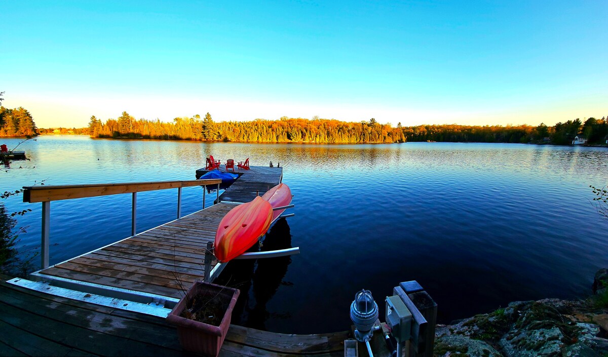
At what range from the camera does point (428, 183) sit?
58.4ft

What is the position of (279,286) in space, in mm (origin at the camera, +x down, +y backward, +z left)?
(2666, -5750, 604)

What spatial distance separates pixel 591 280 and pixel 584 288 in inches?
23.7

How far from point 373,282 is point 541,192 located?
53.8 ft

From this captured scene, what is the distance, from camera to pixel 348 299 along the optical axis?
527cm

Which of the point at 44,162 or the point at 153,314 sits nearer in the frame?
the point at 153,314

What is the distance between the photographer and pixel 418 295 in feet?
6.24

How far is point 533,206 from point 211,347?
16.2m

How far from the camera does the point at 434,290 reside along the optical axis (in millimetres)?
5637

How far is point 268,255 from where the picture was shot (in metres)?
3.91

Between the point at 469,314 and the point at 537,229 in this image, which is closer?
the point at 469,314

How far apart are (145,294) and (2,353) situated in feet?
3.76

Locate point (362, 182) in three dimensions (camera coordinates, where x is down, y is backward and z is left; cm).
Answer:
(28, -1848, -458)

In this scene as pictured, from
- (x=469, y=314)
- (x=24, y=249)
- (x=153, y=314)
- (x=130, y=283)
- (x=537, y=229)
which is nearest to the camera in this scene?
(x=153, y=314)

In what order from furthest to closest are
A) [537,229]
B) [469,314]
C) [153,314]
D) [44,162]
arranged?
[44,162] > [537,229] > [469,314] > [153,314]

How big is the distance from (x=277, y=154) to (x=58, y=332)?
38.2m

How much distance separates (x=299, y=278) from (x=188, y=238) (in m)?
2.89

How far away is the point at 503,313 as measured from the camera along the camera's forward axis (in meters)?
4.05

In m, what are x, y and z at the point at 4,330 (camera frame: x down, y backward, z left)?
(1.45, -2.22, 2.85)

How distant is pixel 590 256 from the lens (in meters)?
7.23

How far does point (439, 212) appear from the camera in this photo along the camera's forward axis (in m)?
11.2

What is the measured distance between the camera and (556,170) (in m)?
23.5

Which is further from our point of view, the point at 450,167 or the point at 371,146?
the point at 371,146
